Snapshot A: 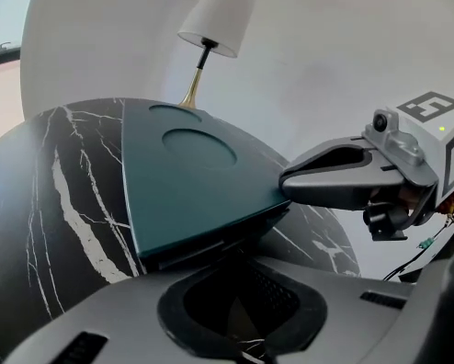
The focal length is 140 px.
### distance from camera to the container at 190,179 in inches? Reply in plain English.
The container at 190,179 sits about 3.8 inches away.

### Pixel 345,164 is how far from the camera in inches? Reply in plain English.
4.7 inches or so.

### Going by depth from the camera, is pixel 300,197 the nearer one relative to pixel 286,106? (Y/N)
Y

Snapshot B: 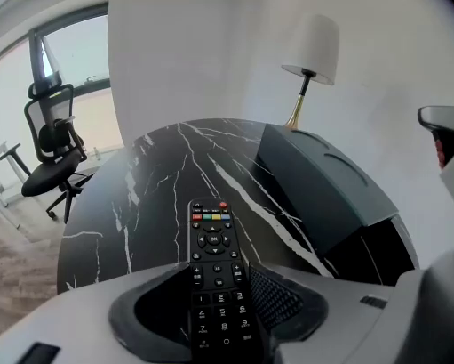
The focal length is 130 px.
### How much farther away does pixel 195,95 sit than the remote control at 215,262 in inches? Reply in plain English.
It's 44.7 inches farther away.

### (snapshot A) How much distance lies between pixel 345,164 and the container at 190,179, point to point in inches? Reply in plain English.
Close to 6.1 inches.

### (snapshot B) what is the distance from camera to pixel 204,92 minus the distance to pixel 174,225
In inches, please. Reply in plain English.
About 43.4 inches further away.

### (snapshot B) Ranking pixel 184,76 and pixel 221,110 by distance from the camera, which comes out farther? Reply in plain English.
Probably pixel 221,110.

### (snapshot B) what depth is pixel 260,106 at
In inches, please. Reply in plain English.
It's about 34.5 inches away.

